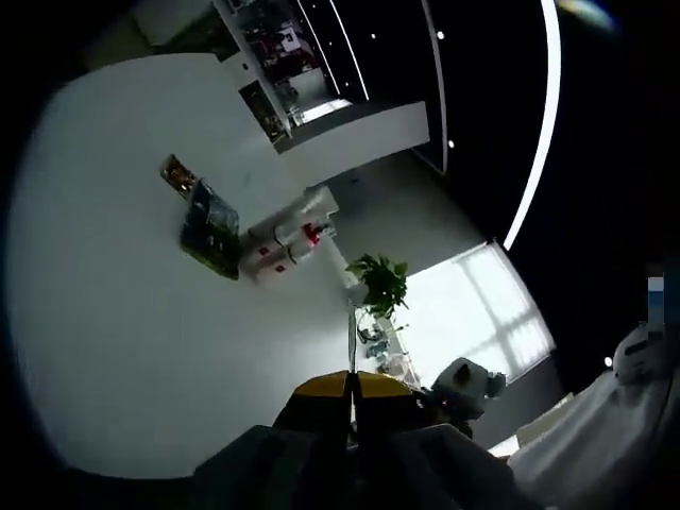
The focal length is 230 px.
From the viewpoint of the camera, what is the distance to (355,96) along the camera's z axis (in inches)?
176.69

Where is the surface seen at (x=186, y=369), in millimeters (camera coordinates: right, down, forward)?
(-158, 97, 157)

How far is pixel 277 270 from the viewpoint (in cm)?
37.3

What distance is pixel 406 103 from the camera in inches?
87.88

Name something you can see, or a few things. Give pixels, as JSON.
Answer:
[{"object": "bench", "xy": [118, 319]}]

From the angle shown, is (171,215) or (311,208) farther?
(311,208)

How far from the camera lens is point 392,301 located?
4.013ft

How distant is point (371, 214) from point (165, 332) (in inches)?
126.28

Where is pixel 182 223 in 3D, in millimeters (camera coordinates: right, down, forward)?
(-218, -58, 227)

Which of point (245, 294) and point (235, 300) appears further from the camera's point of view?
point (245, 294)

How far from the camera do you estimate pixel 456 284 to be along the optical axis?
253.4cm

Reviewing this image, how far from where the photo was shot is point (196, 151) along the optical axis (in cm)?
29.4

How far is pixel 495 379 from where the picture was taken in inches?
8.40

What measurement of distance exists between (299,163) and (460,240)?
2.337m

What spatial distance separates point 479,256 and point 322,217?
282.8cm

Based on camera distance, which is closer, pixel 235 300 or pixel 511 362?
pixel 235 300

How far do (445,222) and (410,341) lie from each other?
1682 mm

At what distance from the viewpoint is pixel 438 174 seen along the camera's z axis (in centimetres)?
330.9
